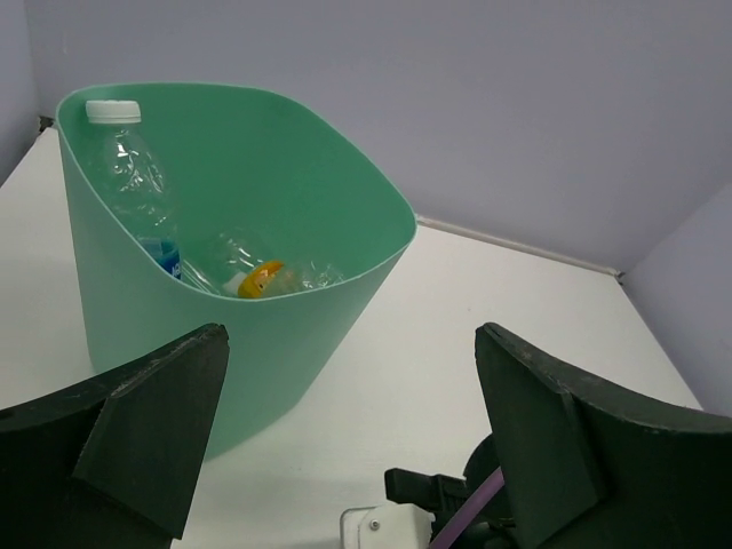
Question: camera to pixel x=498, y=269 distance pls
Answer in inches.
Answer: 33 in

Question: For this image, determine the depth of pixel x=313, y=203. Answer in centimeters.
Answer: 42 cm

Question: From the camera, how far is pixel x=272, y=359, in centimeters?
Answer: 29 cm

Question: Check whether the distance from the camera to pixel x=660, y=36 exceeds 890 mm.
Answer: no

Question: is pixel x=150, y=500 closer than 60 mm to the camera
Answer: no

